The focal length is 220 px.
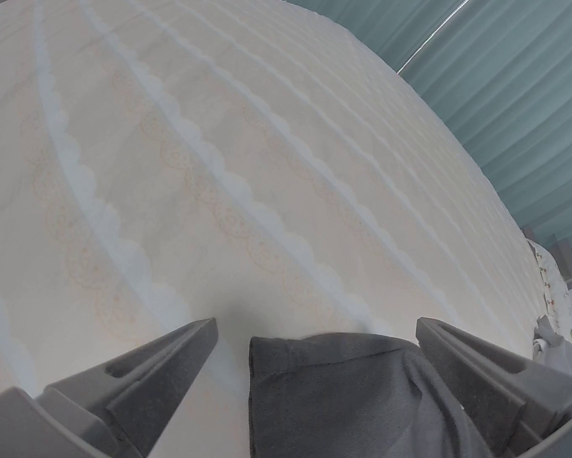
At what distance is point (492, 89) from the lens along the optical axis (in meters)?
0.708

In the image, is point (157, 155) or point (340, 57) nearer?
point (157, 155)

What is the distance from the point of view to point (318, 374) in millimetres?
100

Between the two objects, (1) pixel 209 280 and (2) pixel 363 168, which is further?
(2) pixel 363 168

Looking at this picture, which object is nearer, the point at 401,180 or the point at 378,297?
the point at 378,297

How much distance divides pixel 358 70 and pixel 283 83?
0.339m

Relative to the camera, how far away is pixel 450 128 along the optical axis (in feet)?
3.236

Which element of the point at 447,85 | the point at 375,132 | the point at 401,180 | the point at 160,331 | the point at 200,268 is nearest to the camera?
the point at 160,331

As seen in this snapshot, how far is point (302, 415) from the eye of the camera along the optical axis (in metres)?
0.084

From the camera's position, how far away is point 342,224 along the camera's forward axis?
0.533 ft

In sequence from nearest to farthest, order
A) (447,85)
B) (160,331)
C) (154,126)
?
(160,331) → (154,126) → (447,85)

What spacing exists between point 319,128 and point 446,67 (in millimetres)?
1295

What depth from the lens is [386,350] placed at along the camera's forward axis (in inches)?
4.69

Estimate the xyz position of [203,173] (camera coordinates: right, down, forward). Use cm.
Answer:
(-5.2, -3.4, 13.1)

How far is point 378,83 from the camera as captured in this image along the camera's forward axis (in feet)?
1.477

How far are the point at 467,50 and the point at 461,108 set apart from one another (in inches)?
13.34

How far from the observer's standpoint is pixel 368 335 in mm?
125

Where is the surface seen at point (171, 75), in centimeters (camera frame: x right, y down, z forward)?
(-10.3, -13.0, 15.3)

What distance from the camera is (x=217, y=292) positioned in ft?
0.346

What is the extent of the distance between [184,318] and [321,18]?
42.58 inches

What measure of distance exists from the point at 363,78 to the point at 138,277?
0.526 meters

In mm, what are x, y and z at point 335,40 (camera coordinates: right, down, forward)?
(132, -563, 504)

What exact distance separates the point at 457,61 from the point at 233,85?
53.55 inches
